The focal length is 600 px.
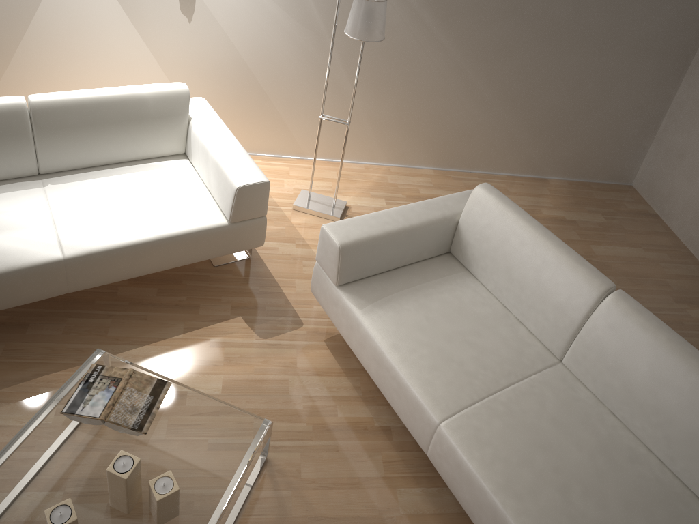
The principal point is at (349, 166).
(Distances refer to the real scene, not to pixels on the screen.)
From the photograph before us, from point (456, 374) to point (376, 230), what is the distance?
0.66 metres

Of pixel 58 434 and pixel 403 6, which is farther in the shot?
pixel 403 6

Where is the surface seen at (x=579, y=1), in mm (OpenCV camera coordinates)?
(1397, -1003, 3625)

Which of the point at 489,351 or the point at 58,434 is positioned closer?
the point at 58,434

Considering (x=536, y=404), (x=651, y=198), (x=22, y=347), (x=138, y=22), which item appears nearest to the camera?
(x=536, y=404)

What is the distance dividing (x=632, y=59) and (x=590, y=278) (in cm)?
220

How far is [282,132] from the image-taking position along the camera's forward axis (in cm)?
390

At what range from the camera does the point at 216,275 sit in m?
2.96

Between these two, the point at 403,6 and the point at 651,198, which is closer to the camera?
the point at 403,6

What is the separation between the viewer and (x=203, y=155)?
2.91m

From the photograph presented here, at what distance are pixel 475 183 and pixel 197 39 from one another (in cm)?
204

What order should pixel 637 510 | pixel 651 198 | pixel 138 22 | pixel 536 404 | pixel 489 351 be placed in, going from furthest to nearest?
1. pixel 651 198
2. pixel 138 22
3. pixel 489 351
4. pixel 536 404
5. pixel 637 510

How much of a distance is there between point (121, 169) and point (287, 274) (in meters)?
0.97

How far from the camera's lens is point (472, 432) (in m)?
1.98

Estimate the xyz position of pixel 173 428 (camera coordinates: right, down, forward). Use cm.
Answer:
(-58, 87, 198)

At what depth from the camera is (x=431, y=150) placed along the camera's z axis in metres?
4.10

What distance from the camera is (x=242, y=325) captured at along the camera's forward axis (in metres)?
2.72

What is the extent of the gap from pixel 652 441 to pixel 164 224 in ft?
6.70

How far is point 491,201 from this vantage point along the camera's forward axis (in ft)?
8.51

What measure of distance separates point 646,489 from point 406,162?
99.5 inches

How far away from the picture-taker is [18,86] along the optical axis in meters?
3.54

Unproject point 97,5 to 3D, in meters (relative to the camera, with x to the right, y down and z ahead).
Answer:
(-1.41, -0.90, 3.34)

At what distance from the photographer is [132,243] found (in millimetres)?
2512
